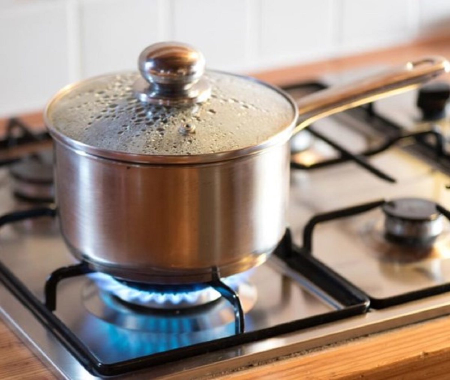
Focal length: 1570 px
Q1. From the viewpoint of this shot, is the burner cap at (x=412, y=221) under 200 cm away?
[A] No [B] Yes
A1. B

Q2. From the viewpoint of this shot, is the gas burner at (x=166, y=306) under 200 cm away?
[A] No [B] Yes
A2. B

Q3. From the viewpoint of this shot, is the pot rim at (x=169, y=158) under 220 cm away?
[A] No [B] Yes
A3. B

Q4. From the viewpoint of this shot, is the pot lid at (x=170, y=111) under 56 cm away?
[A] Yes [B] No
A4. B

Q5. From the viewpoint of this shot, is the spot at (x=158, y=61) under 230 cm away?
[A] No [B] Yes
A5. B

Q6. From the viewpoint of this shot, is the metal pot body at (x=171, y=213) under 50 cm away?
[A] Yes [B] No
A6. B

